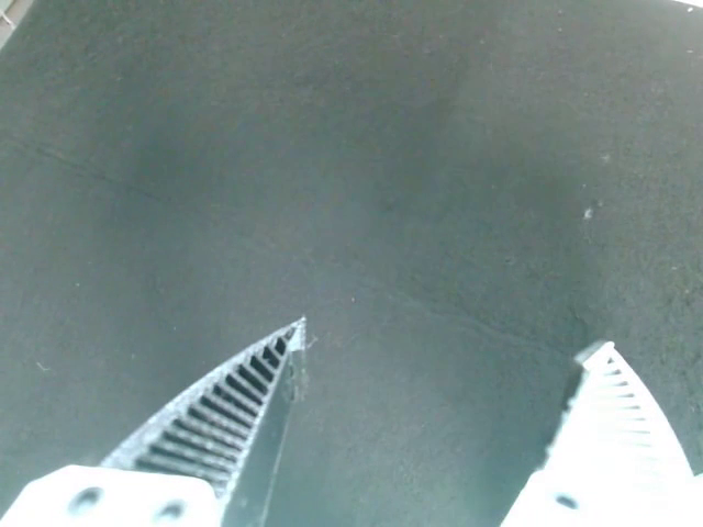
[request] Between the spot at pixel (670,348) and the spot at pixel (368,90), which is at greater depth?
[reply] spot at pixel (368,90)
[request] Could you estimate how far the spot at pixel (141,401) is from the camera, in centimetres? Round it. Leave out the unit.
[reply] 32
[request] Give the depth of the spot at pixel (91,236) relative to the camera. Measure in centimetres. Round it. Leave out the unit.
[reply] 34
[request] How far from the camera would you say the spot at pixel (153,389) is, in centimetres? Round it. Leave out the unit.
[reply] 32
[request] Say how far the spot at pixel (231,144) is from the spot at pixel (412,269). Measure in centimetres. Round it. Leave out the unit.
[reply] 15
